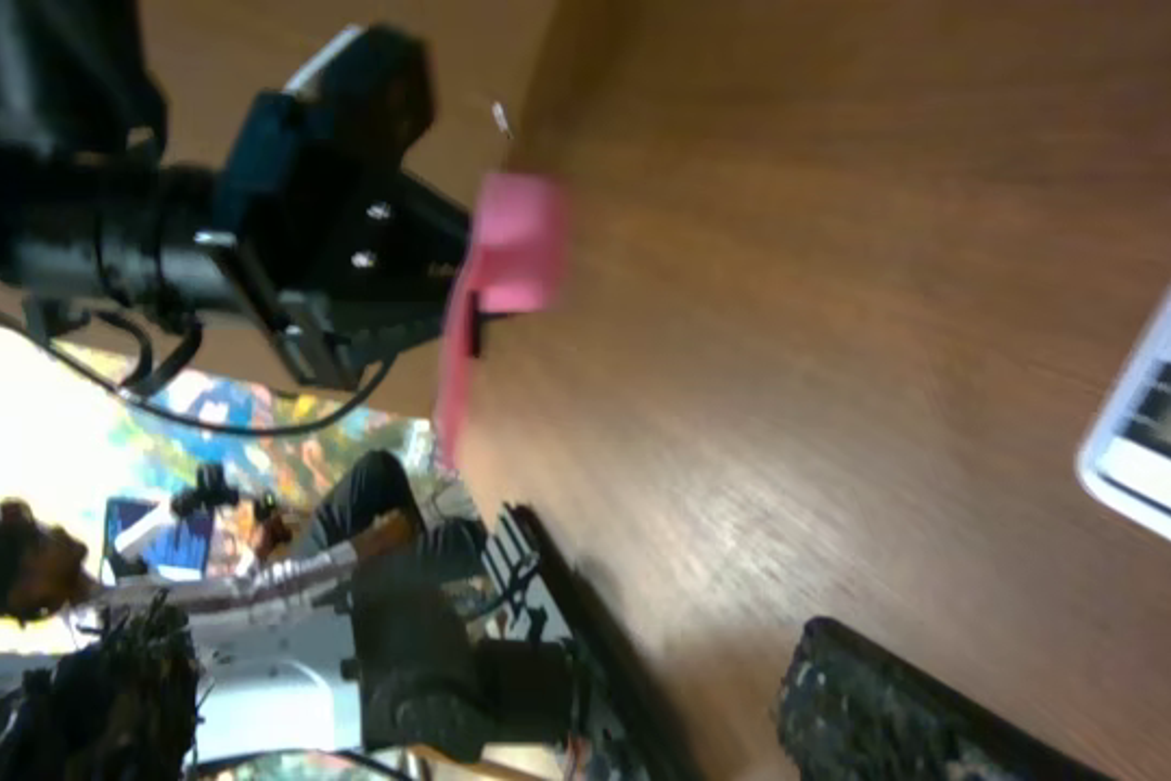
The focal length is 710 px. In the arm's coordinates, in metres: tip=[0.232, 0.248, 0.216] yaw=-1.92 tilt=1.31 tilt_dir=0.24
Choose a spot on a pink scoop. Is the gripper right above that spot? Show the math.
Pink scoop: at (510, 274)
Going straight down, the gripper lands: right of the image
Offset right in the image: about -0.068 m
Offset up in the image: about 0.123 m
Image right, in the arm's axes = (cos(yaw), sin(yaw)) = (cos(-1.92), sin(-1.92)) = (-0.342, -0.940)
Image up, in the arm's axes = (-sin(yaw), cos(yaw)) = (0.940, -0.342)
Move = offset right * image right + offset up * image up = -0.068 * (-0.342, -0.940) + 0.123 * (0.940, -0.342) = (0.139, 0.022) m
Target = tip + move = (0.232, 0.248) + (0.139, 0.022) = (0.371, 0.270) m
Distance to move = sqrt(0.139^2 + 0.022^2) = 0.141 m
Lined up (within 0.02 m)? 0.141 >= 0.02, so no
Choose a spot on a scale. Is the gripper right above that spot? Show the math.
Scale: at (1141, 452)
Going straight down, the gripper lands: right of the image
Offset right in the image: about -0.001 m
Offset up in the image: about 0.069 m
Image right, in the arm's axes = (cos(yaw), sin(yaw)) = (cos(-1.92), sin(-1.92)) = (-0.342, -0.940)
Image up, in the arm's axes = (-sin(yaw), cos(yaw)) = (0.940, -0.342)
Move = offset right * image right + offset up * image up = -0.001 * (-0.342, -0.940) + 0.069 * (0.940, -0.342) = (0.065, -0.023) m
Target = tip + move = (0.232, 0.248) + (0.065, -0.023) = (0.297, 0.225) m
Distance to move = sqrt(0.065^2 + (-0.023)^2) = 0.069 m
Lined up (within 0.02 m)? 0.069 >= 0.02, so no
